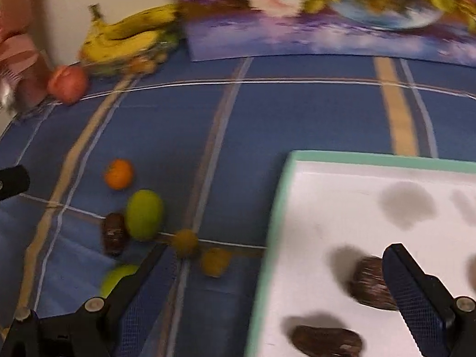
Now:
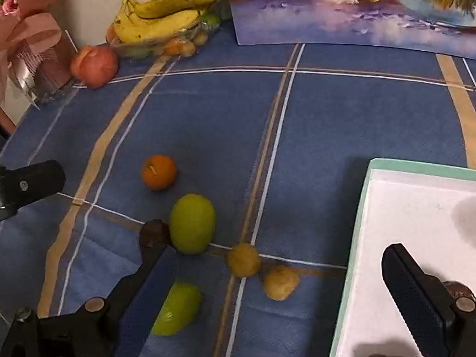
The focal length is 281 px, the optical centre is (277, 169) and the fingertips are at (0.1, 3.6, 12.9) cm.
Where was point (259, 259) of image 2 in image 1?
[198, 243]
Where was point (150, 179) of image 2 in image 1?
[112, 181]
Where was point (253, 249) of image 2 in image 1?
[194, 235]
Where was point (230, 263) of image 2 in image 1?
[174, 247]
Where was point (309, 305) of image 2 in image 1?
[241, 281]
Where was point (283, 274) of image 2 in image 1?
[219, 255]
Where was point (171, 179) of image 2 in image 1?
[129, 180]
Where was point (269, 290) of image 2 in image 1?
[207, 269]
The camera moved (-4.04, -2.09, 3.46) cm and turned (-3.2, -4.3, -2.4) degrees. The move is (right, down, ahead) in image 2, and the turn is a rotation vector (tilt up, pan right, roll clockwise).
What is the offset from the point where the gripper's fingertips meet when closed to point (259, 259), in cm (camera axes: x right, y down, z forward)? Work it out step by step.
Same point in image 1: (198, 243)
Lens distortion: too large to triangulate
Estimated depth ~ 20.9 cm
Right of the camera ~ -1.4 cm
Down from the camera ~ 7.0 cm
Offset = (right, down, depth) - fingertips = (-1.4, 7.0, 20.9) - (0.1, 3.6, 12.9) = (-1.5, 3.4, 8.0) cm
Between the fingers? no
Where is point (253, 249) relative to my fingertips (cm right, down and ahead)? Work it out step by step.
Same point in image 1: (194, 235)
Lens distortion: too large to triangulate
Estimated depth ~ 21.0 cm
Right of the camera ~ -1.9 cm
Down from the camera ~ 6.2 cm
Offset = (right, down, depth) - fingertips = (-1.9, 6.2, 21.0) - (0.1, 3.6, 12.9) = (-2.0, 2.6, 8.1) cm
Between the fingers? no
